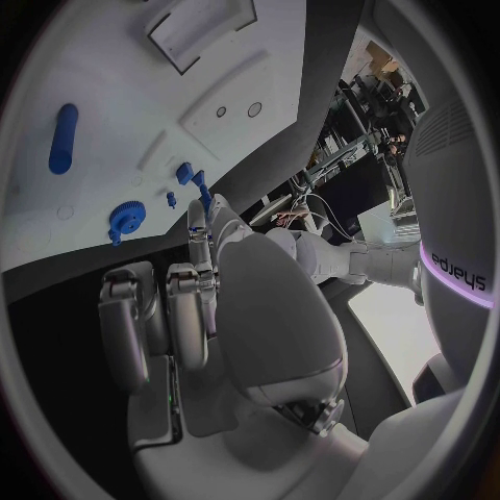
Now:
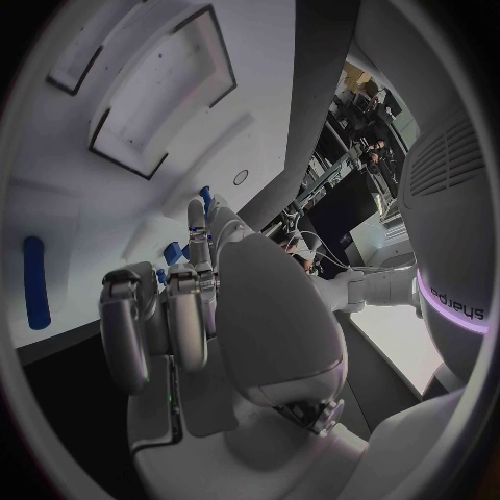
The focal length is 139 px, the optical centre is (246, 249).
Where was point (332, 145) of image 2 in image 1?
[351, 125]
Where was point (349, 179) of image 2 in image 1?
[364, 163]
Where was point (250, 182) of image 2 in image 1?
[263, 120]
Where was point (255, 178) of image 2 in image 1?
[268, 116]
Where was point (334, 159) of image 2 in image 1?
[351, 139]
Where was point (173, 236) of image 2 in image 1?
[187, 156]
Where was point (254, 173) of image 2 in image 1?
[267, 109]
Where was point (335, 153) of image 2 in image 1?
[353, 134]
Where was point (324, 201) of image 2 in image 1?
[336, 179]
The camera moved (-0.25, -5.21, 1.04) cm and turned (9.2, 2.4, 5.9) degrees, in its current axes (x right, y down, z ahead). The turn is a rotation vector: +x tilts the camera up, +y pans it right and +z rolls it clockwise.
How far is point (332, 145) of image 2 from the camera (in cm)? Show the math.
Match in image 1: (351, 125)
Lens distortion: too large to triangulate
Depth by eye ~ 96.4 cm
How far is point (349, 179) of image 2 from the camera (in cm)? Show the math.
Match in image 1: (364, 163)
Lens distortion: too large to triangulate
Depth by eye ~ 95.7 cm
